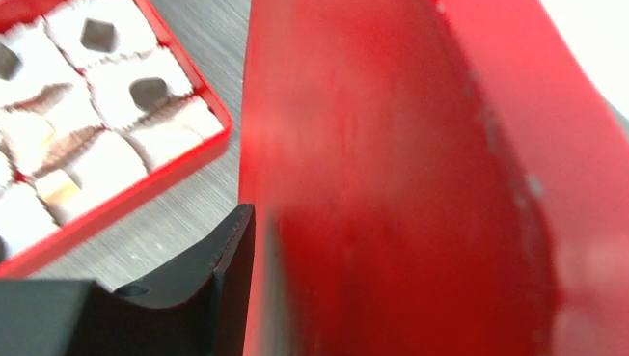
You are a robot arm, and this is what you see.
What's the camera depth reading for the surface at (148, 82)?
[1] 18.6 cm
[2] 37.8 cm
2
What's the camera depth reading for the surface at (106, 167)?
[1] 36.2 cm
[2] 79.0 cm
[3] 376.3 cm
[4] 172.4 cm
1
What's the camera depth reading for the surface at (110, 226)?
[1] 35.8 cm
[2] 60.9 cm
1
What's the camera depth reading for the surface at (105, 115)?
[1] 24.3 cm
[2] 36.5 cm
2
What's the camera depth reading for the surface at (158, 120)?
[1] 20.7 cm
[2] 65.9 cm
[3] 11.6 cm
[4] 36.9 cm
4
